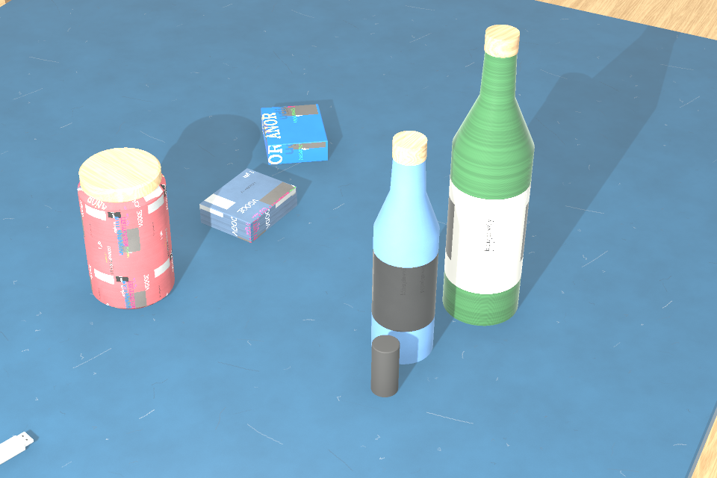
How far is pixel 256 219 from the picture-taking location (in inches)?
54.36

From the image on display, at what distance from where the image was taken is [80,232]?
1.40m

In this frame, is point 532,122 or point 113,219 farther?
point 532,122

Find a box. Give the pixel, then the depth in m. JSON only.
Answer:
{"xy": [249, 205], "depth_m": 1.400}

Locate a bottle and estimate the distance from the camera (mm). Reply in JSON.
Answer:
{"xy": [489, 193], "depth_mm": 1189}

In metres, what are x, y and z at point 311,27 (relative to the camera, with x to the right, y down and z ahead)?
(-0.065, -0.293, 1.800)

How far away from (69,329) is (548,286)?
0.48m

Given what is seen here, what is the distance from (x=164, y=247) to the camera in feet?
4.18

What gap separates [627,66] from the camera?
1718 millimetres

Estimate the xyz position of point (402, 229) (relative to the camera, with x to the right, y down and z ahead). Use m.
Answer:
(0.039, -0.008, 1.148)

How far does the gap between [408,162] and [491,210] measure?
0.397ft

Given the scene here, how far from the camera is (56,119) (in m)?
1.59

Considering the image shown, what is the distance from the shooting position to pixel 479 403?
3.906ft

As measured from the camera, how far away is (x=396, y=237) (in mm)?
1152

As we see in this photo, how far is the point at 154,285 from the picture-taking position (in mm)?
1284

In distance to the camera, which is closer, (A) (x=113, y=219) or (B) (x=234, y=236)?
(A) (x=113, y=219)

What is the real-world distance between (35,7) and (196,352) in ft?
2.61

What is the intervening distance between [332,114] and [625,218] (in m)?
0.39

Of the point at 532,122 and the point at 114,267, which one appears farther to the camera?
the point at 532,122
